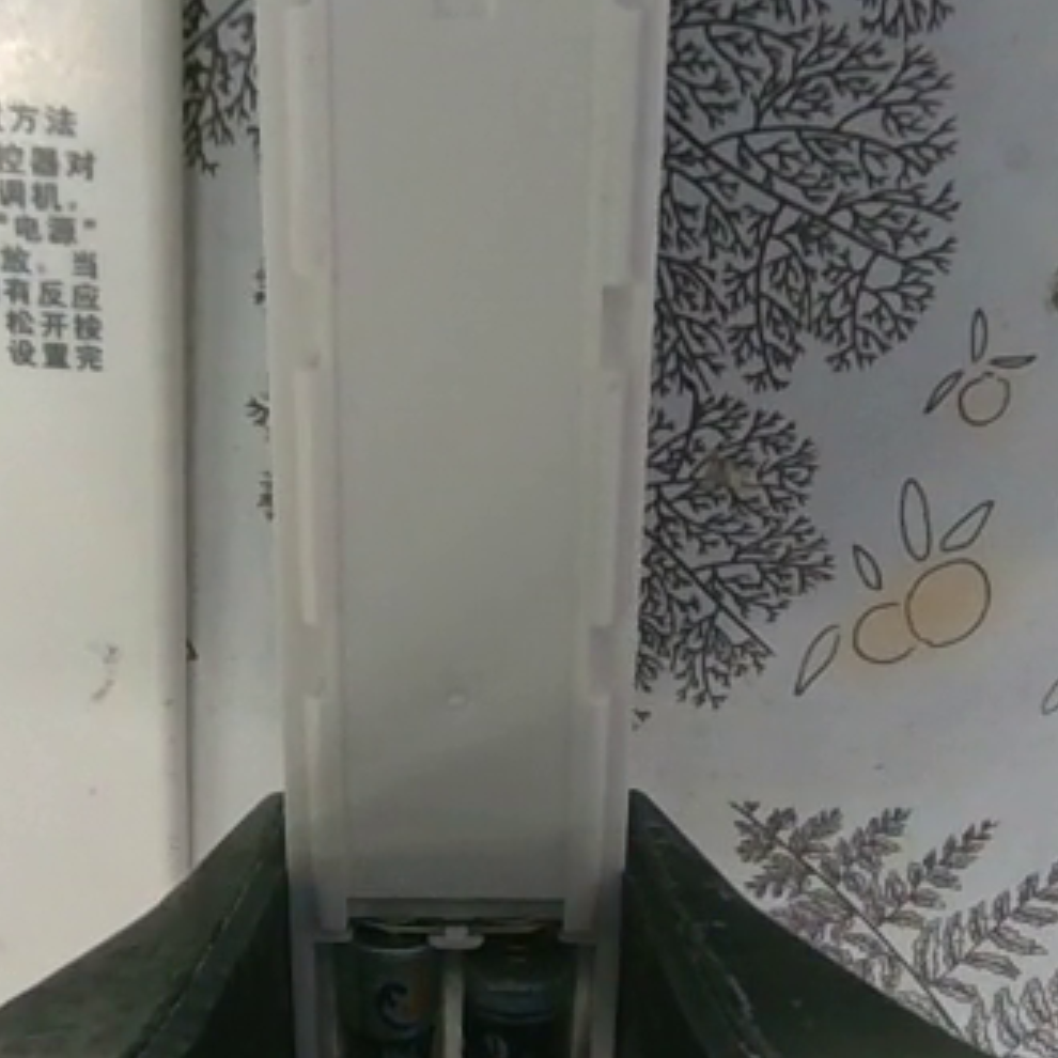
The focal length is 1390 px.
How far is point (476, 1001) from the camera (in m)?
0.12
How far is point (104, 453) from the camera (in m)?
0.14
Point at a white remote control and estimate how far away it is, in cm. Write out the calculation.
Location: (469, 405)
Edge pixels: (280, 628), (633, 628)
Span in pixels = 633 - 280 = 353 px
Actual span ≈ 2.9 cm
Depth = focal length * actual span / span in pixels = 1390 * 2.9 / 353 = 11.4 cm
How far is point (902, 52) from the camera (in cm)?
12.3
